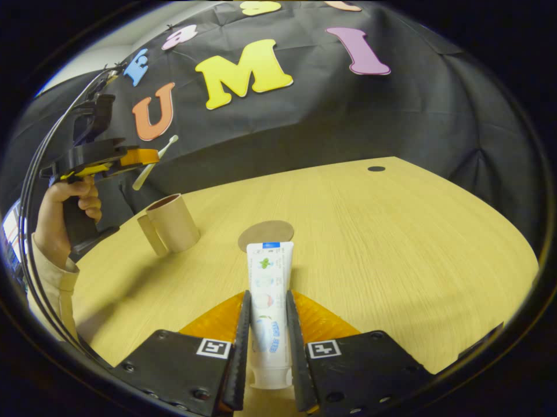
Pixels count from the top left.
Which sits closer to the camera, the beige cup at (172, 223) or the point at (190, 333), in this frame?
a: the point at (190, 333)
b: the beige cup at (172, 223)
a
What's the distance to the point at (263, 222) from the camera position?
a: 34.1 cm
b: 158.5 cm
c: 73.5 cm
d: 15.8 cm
a
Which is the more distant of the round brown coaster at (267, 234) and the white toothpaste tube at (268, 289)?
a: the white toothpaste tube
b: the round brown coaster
b
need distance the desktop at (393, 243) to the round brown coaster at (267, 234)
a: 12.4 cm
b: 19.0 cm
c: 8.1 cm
b
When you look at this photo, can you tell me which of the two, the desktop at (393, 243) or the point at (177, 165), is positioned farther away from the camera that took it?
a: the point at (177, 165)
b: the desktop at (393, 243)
a
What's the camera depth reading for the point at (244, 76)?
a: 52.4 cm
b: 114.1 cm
a
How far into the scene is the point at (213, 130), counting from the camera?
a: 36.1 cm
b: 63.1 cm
b
